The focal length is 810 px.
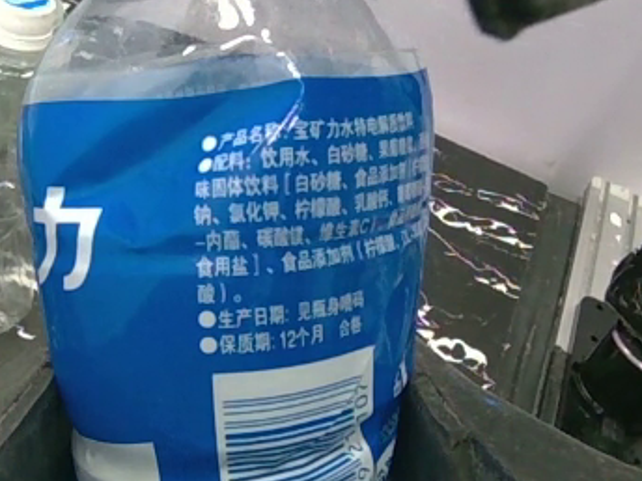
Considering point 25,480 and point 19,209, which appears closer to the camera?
point 25,480

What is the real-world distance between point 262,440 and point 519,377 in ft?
1.74

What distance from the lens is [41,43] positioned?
0.38m

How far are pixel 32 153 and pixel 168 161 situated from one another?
2.1 centimetres

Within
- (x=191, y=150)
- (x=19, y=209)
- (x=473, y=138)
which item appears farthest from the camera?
(x=473, y=138)

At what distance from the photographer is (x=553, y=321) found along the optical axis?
0.66m

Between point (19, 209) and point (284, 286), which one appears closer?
point (284, 286)

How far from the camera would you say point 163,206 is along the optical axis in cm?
8.9

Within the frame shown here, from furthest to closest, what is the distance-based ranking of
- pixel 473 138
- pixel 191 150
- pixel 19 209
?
1. pixel 473 138
2. pixel 19 209
3. pixel 191 150

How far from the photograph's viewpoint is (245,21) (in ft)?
0.30

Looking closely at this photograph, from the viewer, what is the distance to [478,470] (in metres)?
0.09

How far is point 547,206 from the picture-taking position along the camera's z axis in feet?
2.56

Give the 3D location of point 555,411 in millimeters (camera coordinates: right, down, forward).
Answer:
(162, 119, 580)

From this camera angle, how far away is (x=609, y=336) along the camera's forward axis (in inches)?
22.07

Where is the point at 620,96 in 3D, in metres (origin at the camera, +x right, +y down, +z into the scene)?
(0.275, -0.134, 0.770)

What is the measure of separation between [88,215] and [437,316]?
54.1 cm

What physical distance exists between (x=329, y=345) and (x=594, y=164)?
77.4 centimetres

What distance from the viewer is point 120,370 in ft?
0.31

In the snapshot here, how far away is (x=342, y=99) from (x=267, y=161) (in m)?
0.01

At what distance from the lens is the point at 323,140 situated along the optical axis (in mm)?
90

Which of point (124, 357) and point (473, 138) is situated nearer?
point (124, 357)

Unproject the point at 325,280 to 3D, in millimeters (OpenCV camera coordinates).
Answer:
(0, 5, 93)
